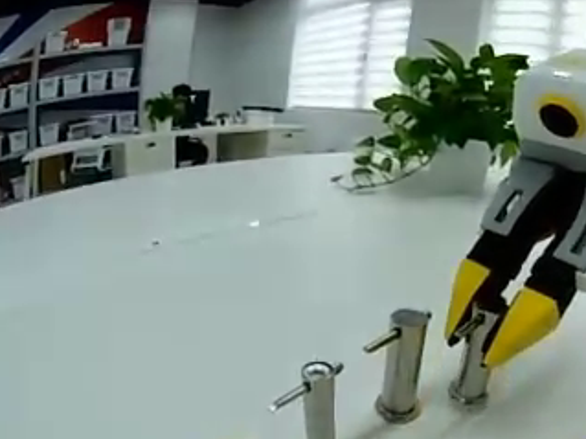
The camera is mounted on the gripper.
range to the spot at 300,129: 3.540 metres
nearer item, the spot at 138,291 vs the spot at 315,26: the spot at 138,291
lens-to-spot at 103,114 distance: 4.664 metres
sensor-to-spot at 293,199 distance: 0.707 metres
